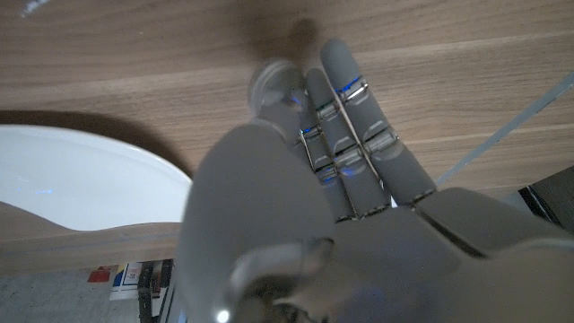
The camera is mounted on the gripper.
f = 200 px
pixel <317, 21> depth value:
12 cm
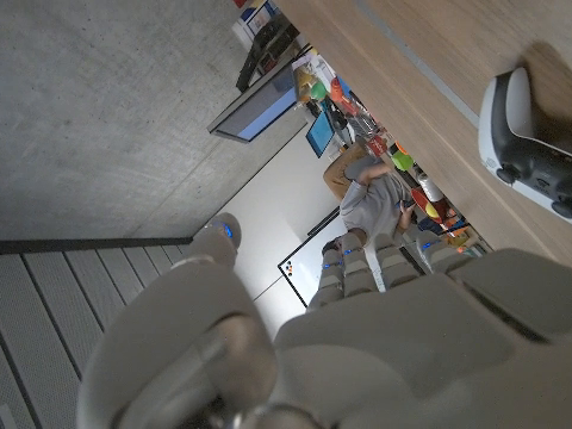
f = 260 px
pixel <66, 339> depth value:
123 cm
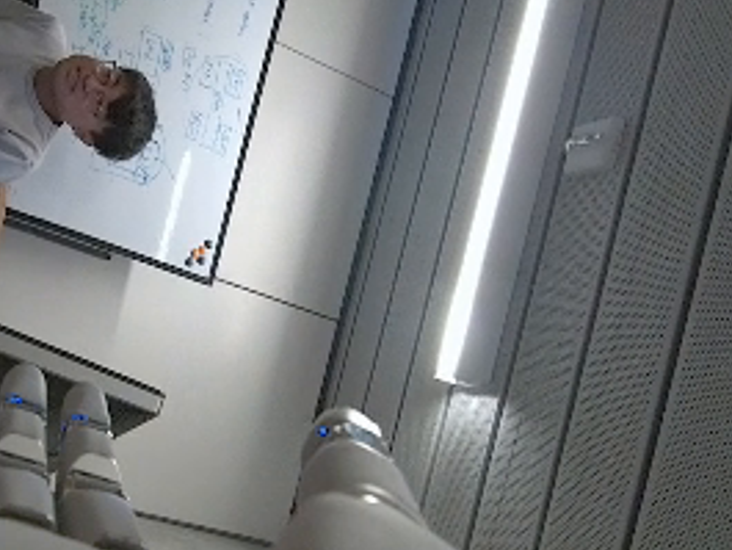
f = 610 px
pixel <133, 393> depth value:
60 cm
